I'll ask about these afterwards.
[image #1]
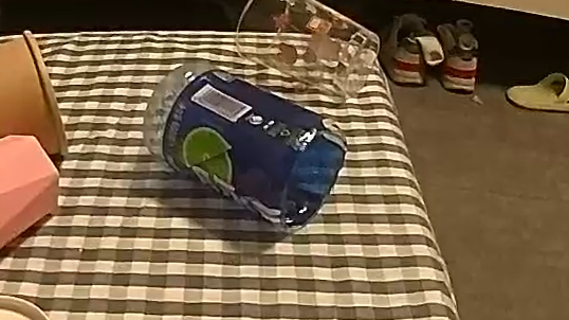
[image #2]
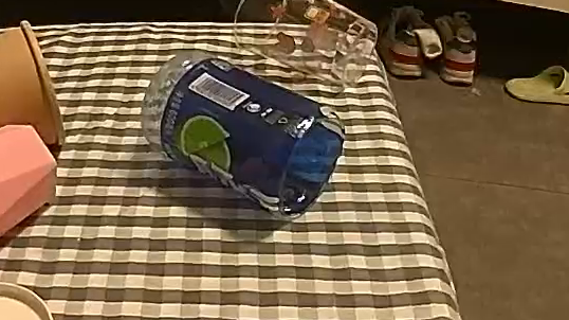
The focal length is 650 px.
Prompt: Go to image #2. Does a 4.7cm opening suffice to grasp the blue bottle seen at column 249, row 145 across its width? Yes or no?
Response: no

